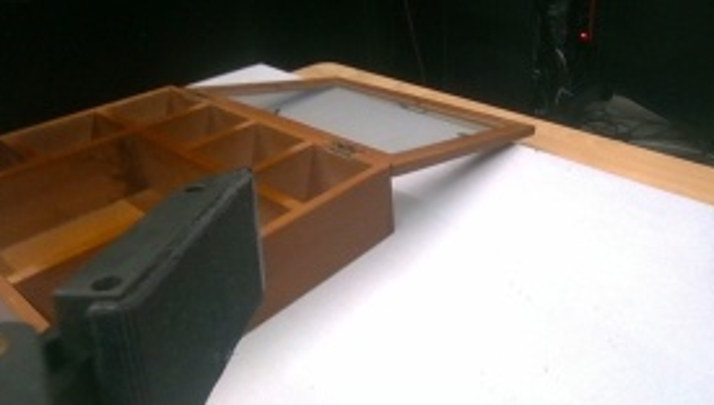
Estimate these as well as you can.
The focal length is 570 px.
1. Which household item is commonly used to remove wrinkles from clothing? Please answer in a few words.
A clothes iron
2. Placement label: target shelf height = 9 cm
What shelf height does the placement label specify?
The label specifies a shelf height of 9 cm.
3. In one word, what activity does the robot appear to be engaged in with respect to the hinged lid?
Opening
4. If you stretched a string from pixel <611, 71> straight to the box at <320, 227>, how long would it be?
85.0 inches
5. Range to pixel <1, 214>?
15.4 inches
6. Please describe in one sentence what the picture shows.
An open wooden box with several empty compartments and a framed, hinged lid rests on a white surface, with a dark gripper in the foreground.
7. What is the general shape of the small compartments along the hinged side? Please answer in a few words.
Roughly rectangular
